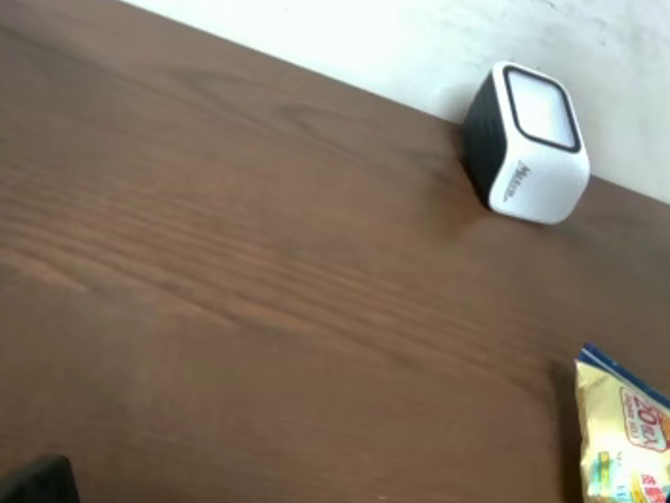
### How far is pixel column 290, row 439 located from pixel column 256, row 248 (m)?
0.13 m

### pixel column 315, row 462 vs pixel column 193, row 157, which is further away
pixel column 193, row 157

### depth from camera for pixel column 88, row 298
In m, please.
0.30 m

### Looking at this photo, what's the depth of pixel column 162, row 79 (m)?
0.48 m

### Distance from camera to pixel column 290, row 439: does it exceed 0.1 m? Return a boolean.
true

